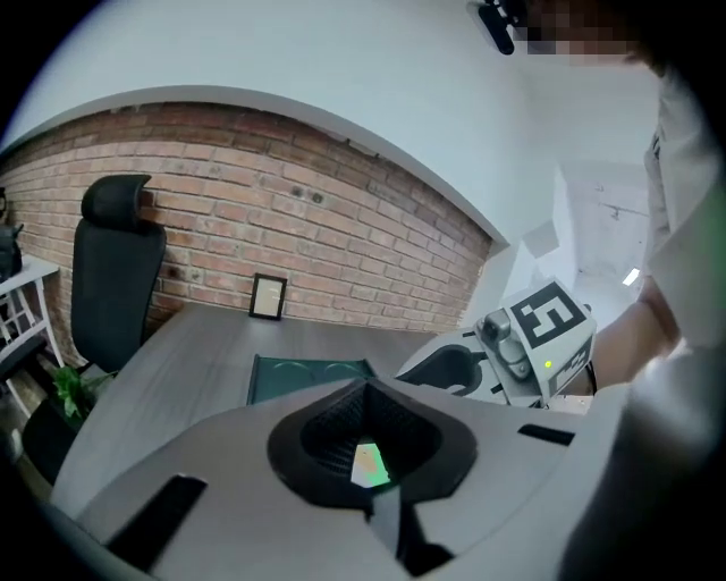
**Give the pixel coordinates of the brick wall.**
x=342, y=227

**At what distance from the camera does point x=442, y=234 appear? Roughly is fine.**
80cm

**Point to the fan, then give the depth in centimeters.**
not visible

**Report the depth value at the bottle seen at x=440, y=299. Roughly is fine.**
bottle not found

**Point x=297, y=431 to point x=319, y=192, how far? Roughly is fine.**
65cm

